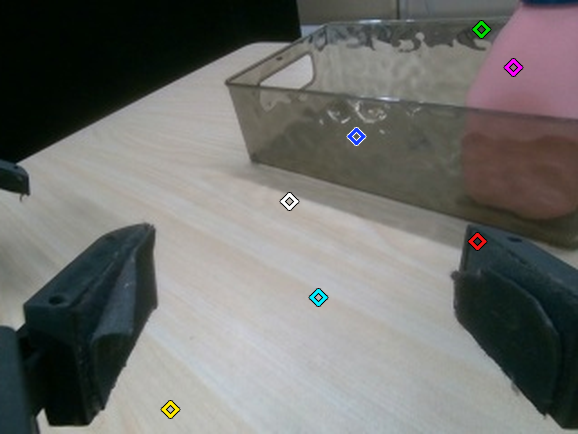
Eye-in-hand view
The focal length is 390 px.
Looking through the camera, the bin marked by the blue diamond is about 0.263 m away.
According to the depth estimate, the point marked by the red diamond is 0.092 m from the camera.
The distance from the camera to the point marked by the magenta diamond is 0.197 m.
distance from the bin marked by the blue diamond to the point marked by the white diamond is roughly 0.075 m
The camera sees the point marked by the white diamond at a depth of 0.307 m.
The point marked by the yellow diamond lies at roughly 0.191 m from the camera.
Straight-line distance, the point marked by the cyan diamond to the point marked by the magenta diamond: 0.155 m.
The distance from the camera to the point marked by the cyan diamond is 0.229 m.
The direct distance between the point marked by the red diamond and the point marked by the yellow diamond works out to 0.168 m.
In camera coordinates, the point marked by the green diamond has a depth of 0.322 m.
